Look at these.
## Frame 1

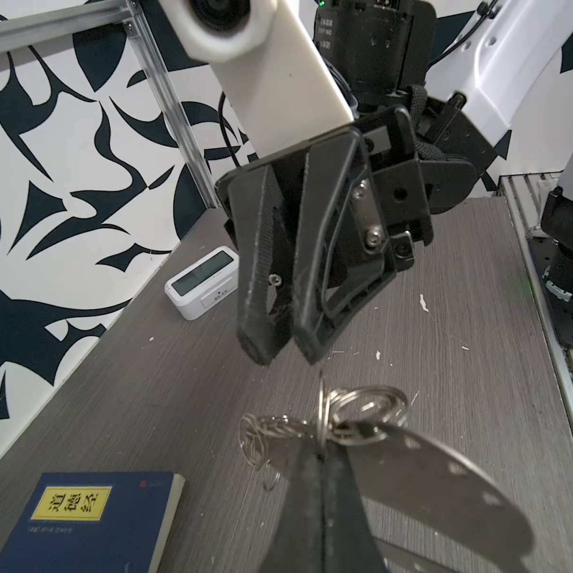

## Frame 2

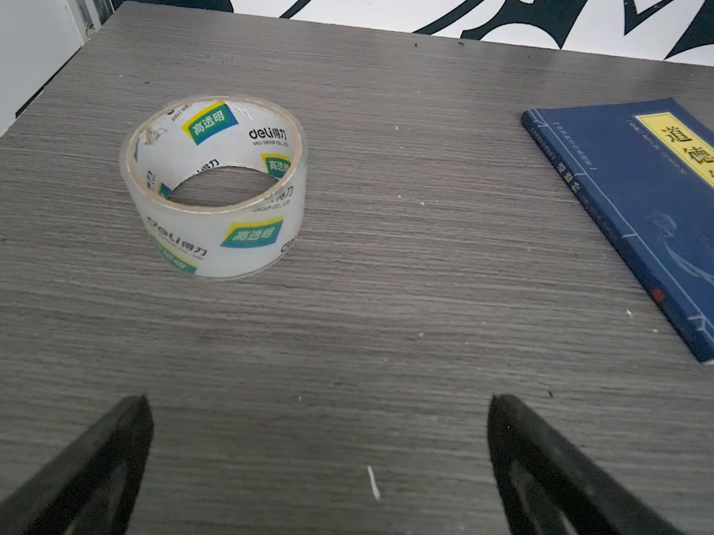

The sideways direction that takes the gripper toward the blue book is right.
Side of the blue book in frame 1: left.
